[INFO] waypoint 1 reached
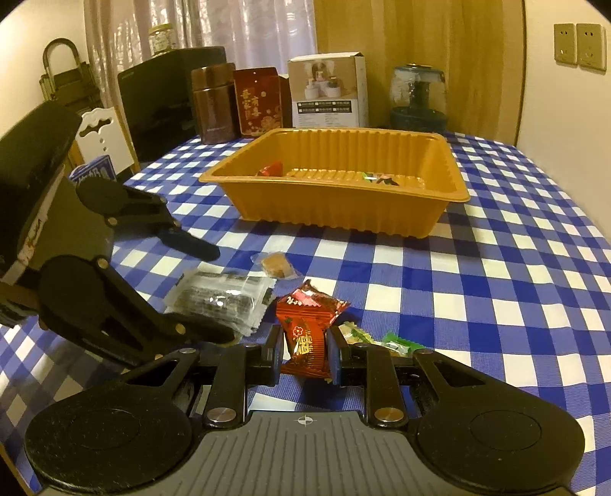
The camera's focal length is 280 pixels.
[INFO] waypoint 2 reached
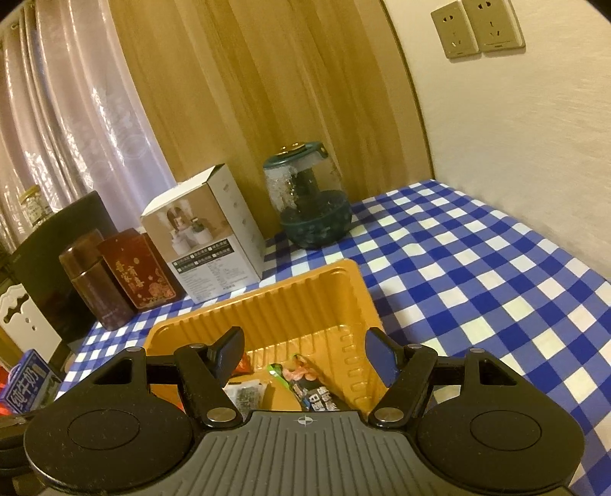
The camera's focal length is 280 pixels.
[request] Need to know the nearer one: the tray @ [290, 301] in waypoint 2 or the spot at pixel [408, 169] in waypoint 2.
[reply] the tray @ [290, 301] in waypoint 2
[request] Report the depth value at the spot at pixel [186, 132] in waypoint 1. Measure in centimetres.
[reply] 82.4cm
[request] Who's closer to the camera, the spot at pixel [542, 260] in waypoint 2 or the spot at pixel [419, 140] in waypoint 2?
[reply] the spot at pixel [542, 260] in waypoint 2
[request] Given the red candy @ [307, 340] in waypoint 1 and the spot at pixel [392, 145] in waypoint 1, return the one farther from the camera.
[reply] the spot at pixel [392, 145] in waypoint 1
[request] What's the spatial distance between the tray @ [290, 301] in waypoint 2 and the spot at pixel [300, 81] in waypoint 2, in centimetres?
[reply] 40.2cm
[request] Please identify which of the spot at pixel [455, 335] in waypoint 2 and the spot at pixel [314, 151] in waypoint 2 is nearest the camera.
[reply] the spot at pixel [455, 335] in waypoint 2
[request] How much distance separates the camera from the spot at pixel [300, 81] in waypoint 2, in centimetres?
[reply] 45.1cm
